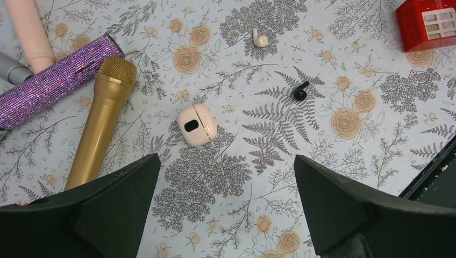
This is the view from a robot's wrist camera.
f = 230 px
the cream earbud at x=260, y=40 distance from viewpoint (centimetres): 31.6
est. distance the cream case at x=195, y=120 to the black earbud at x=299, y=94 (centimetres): 14.3
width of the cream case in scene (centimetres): 4.3
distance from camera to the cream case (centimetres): 29.5
